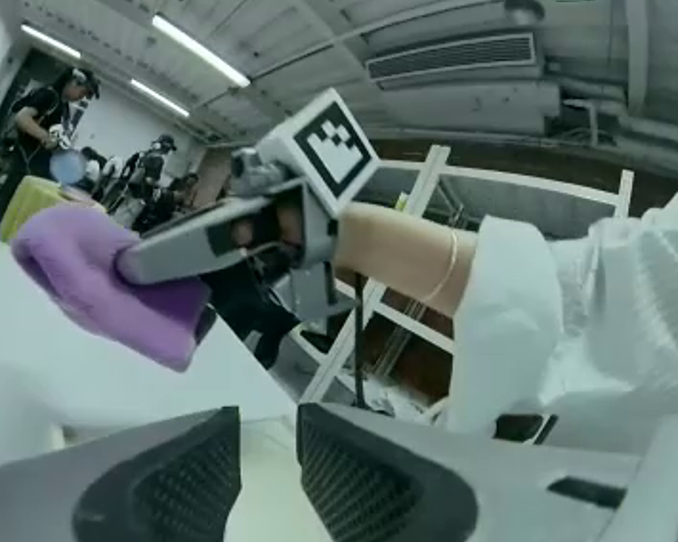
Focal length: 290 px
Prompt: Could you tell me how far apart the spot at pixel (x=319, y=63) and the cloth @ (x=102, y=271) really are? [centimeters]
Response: ~339.2 centimeters

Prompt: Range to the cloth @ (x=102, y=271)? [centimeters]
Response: ~13.1 centimeters

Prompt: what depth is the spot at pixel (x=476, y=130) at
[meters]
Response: ~2.275 meters

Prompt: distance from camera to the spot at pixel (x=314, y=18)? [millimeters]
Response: ~1843 millimeters

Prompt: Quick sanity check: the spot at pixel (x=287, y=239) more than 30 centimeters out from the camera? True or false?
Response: False

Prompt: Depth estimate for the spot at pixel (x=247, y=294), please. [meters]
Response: ~1.373 meters

